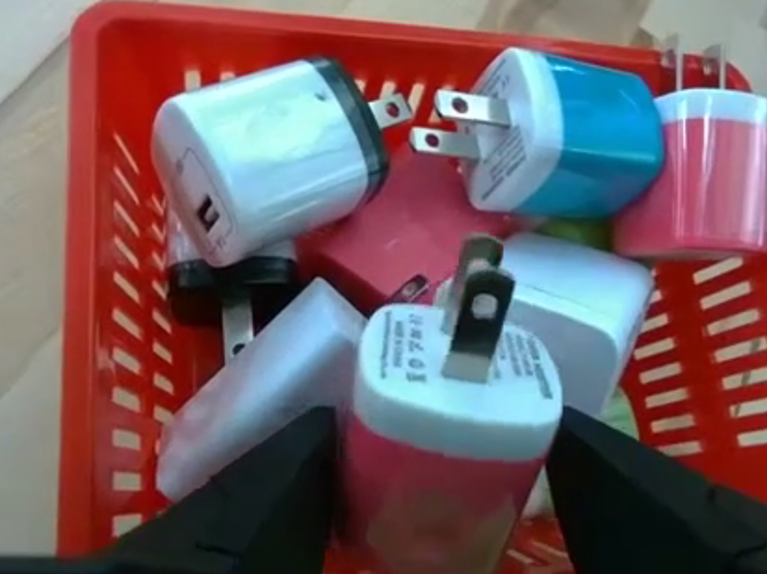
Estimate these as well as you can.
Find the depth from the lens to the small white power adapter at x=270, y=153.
~9.9cm.
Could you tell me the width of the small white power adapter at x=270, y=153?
~2.8cm.
